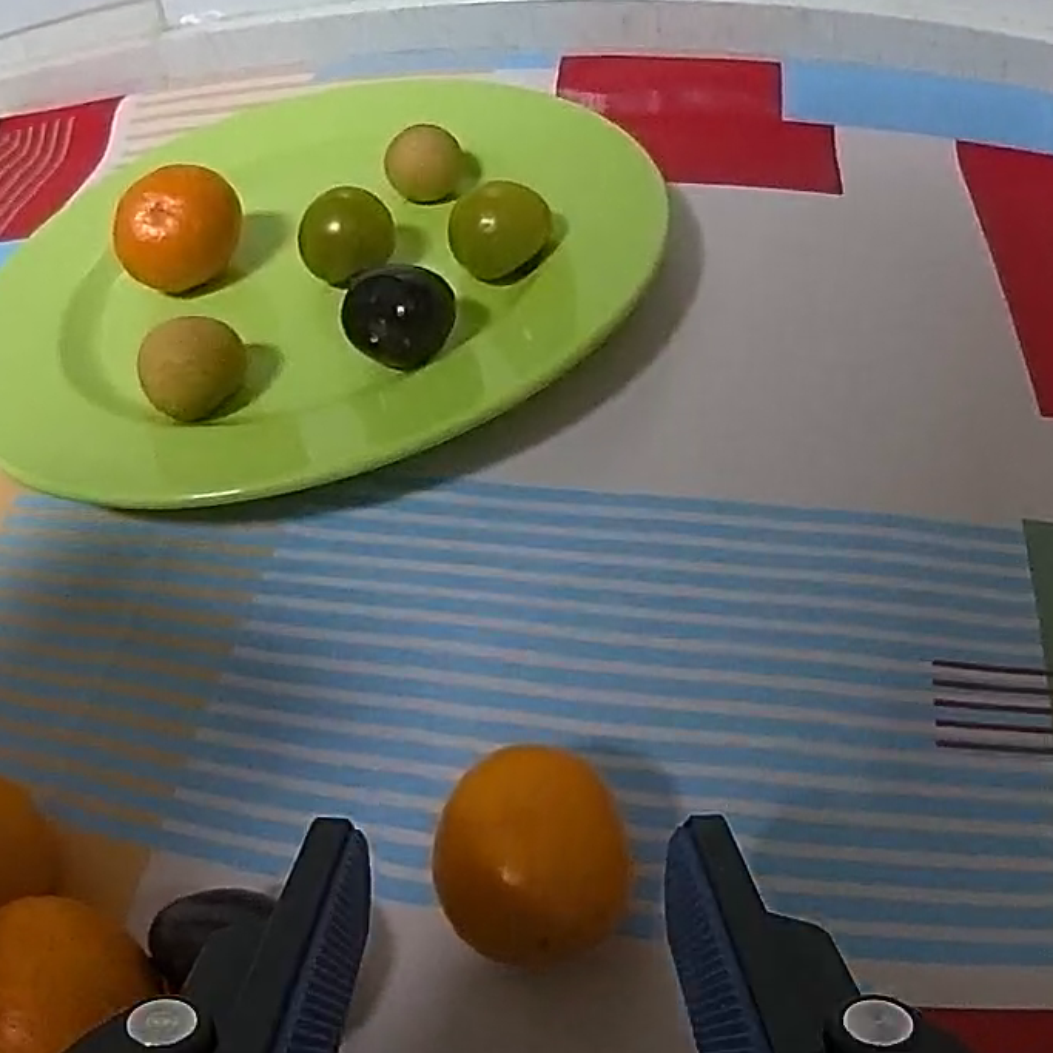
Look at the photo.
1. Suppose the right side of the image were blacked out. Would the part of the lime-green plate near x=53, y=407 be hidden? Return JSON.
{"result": "no"}
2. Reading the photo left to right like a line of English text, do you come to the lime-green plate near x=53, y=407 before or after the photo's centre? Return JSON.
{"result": "before"}
